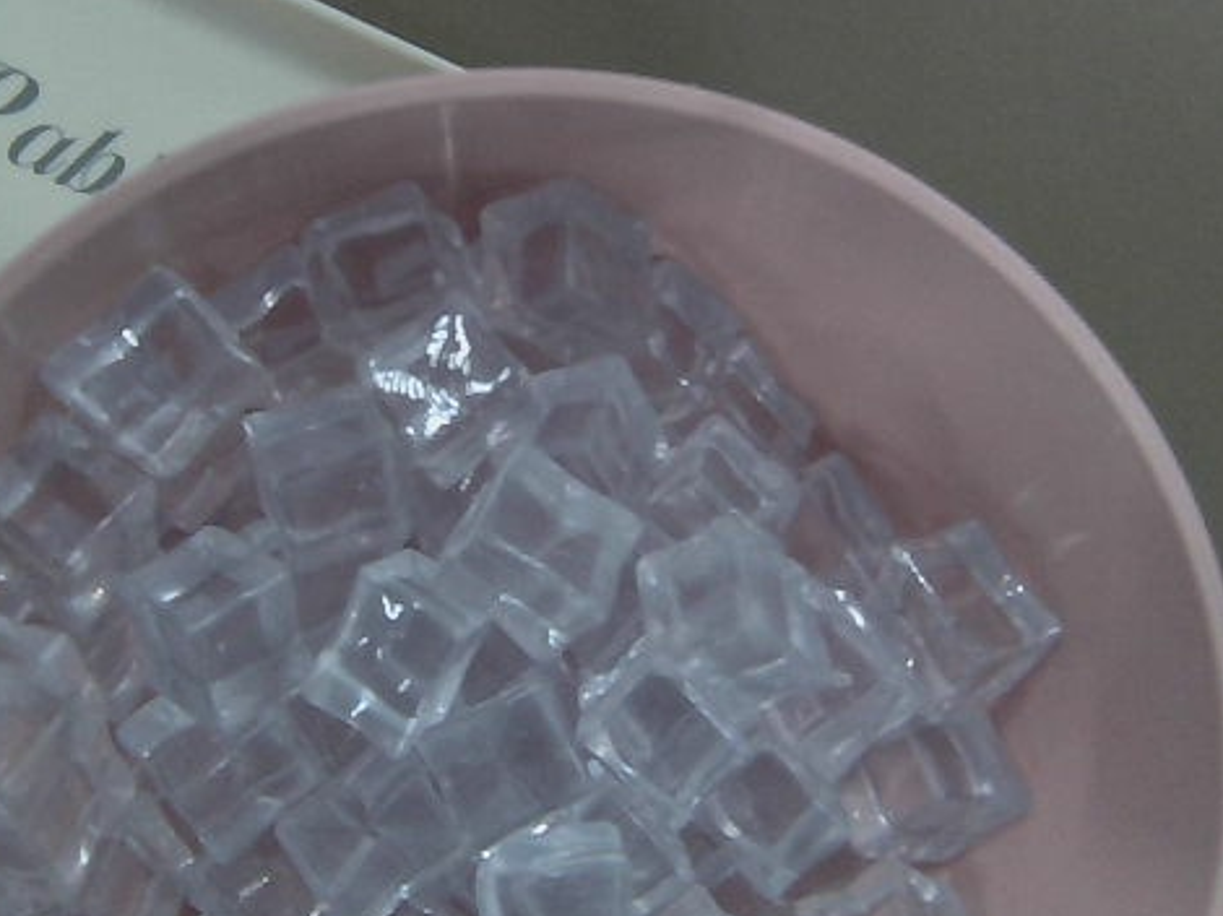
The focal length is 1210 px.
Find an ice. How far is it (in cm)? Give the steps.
Location: (157, 373)
Endpoints: (99, 428), (224, 322)
Size in the image = √((224 − 99)² + (428 − 322)²) = 164 px
Actual size ≈ 2.4 cm
Depth = focal length × actual size / size in the image = 1210 × 2.4 / 164 = 17.7 cm
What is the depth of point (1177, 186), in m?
0.266
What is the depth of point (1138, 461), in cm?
16.7
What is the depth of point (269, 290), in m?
0.191
